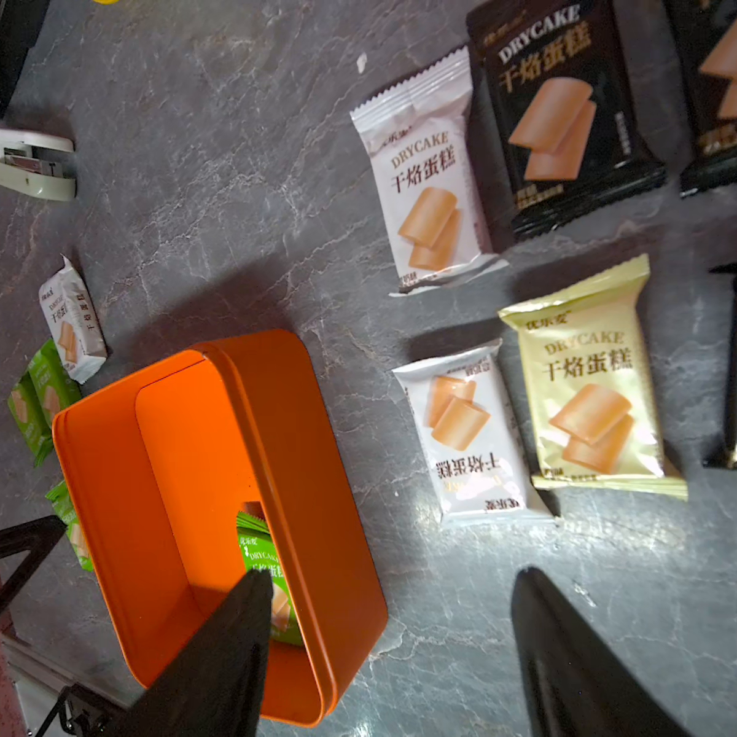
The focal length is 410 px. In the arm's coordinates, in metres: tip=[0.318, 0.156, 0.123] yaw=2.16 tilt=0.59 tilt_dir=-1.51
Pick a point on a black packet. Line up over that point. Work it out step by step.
Black packet: at (535, 42)
Where the gripper would land: (504, 448)
Error right in the picture ≈ 0.004 m
Error up in the picture ≈ 0.146 m
Picture right, in the arm's axes = (cos(yaw), sin(yaw)) = (cos(2.16), sin(2.16)) = (-0.556, 0.831)
Picture up, in the arm's axes = (-sin(yaw), cos(yaw)) = (-0.831, -0.556)
Move = error right × picture right + error up × picture up = 0.004 × (-0.556, 0.831) + 0.146 × (-0.831, -0.556) = (-0.124, -0.078) m
New position = tip + move = (0.318, 0.156) + (-0.124, -0.078) = (0.194, 0.078) m
Distance to move = √((-0.124)² + (-0.078)²) = 0.146 m
Lined up before moving (within 0.02 m)? 0.146 ≥ 0.02, so no
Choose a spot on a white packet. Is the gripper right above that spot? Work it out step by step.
White packet: at (470, 438)
Where the gripper would land: (504, 448)
Error right in the picture ≈ -0.016 m
Error up in the picture ≈ 0.002 m
Picture right, in the arm's axes = (cos(yaw), sin(yaw)) = (cos(2.16), sin(2.16)) = (-0.556, 0.831)
Picture up, in the arm's axes = (-sin(yaw), cos(yaw)) = (-0.831, -0.556)
Move = error right × picture right + error up × picture up = -0.016 × (-0.556, 0.831) + 0.002 × (-0.831, -0.556) = (0.007, -0.014) m
New position = tip + move = (0.318, 0.156) + (0.007, -0.014) = (0.325, 0.142) m
Distance to move = √(0.007² + (-0.014)²) = 0.016 m
Lined up (within 0.02 m)? 0.016 < 0.02, so yes
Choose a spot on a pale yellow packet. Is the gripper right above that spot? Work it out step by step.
Pale yellow packet: at (584, 354)
Where the gripper would land: (504, 448)
Error right in the picture ≈ 0.028 m
Error up in the picture ≈ 0.042 m
Picture right, in the arm's axes = (cos(yaw), sin(yaw)) = (cos(2.16), sin(2.16)) = (-0.556, 0.831)
Picture up, in the arm's axes = (-sin(yaw), cos(yaw)) = (-0.831, -0.556)
Move = error right × picture right + error up × picture up = 0.028 × (-0.556, 0.831) + 0.042 × (-0.831, -0.556) = (-0.050, 0.000) m
New position = tip + move = (0.318, 0.156) + (-0.050, 0.000) = (0.268, 0.156) m
Distance to move = √((-0.050)² + 0.000²) = 0.050 m
Lined up (within 0.02 m)? 0.050 ≥ 0.02, so no
